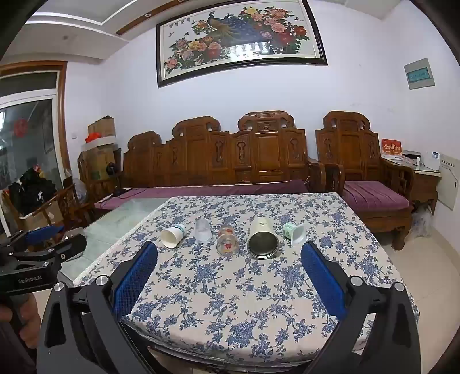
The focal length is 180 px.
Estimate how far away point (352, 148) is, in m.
1.32
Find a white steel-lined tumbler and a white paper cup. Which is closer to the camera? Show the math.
White steel-lined tumbler: at (263, 240), depth ≈ 49.9 cm
White paper cup: at (172, 235), depth ≈ 55.9 cm
Comparison: 49.9 < 55.9
Closer: white steel-lined tumbler
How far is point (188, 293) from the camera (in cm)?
37.7
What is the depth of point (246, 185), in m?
1.53
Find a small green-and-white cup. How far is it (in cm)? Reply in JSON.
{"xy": [295, 232], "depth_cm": 52.3}
